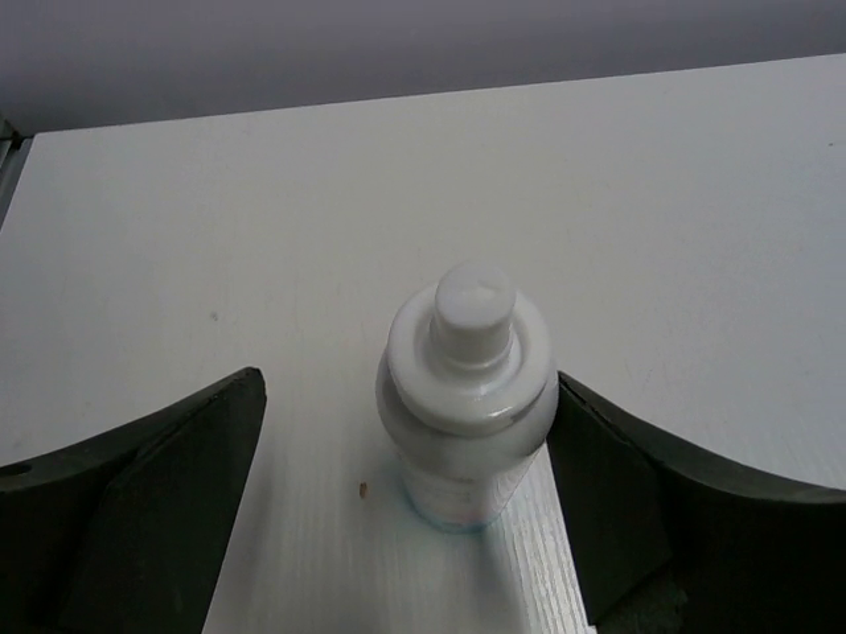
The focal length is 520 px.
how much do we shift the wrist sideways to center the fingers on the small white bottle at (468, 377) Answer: Roughly 1.6cm to the right for the small white bottle at (468, 377).
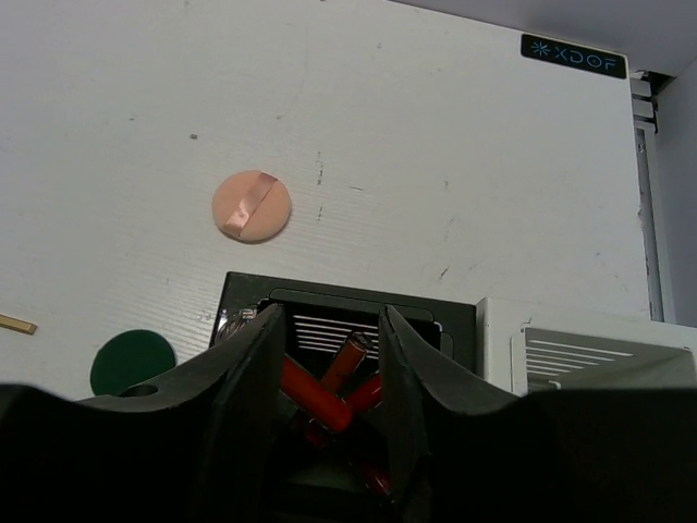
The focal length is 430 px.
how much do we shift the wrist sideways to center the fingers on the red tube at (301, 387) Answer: Roughly 1.3cm to the left for the red tube at (301, 387).
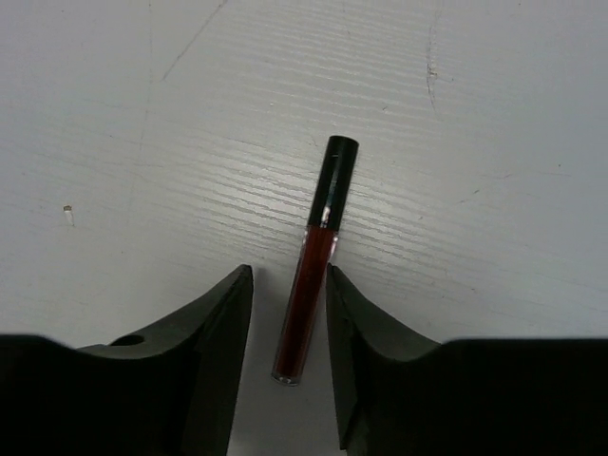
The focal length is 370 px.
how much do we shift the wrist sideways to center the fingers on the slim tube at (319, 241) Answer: Roughly 1.3cm to the right for the slim tube at (319, 241).
